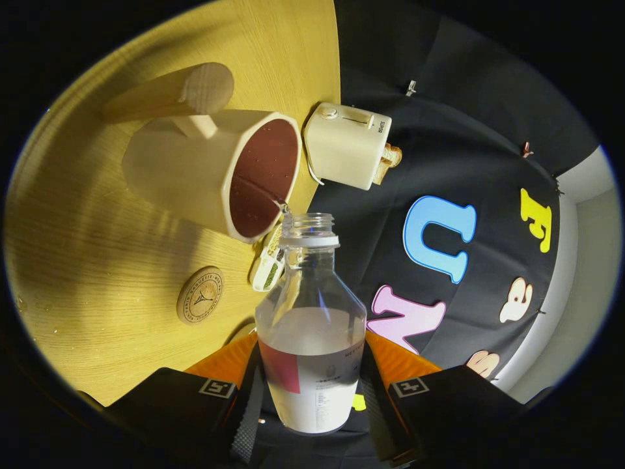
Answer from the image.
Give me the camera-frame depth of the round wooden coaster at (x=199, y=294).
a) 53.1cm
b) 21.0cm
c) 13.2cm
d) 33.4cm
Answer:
b
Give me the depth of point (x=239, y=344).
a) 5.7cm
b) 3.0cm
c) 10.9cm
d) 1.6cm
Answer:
c
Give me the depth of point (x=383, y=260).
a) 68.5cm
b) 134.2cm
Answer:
a
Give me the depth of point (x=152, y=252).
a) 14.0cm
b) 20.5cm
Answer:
a
